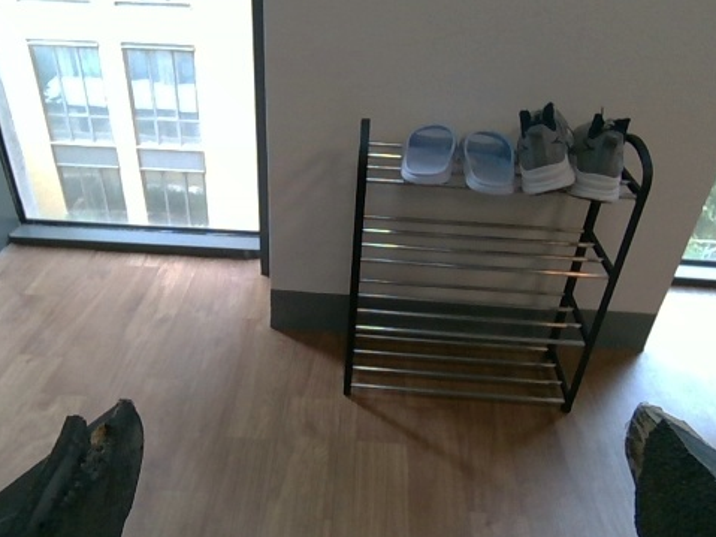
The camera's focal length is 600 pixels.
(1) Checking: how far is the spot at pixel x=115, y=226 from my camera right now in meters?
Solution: 1.8 m
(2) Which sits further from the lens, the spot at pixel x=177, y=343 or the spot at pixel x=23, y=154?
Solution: the spot at pixel x=23, y=154
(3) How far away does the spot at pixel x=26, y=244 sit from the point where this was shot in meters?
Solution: 1.8 m
